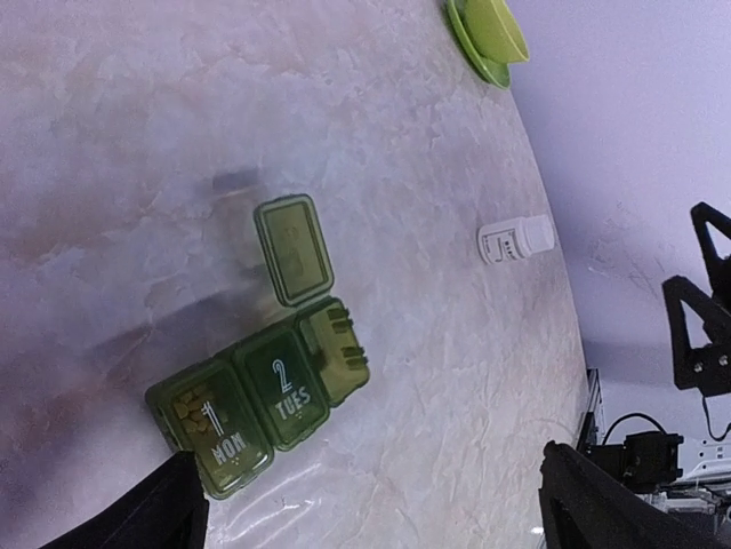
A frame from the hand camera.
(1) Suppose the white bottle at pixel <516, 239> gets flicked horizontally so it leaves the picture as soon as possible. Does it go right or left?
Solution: Right.
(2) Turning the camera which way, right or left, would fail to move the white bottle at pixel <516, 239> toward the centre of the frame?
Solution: Left.
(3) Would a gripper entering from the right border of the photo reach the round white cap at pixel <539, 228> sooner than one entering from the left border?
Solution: Yes.
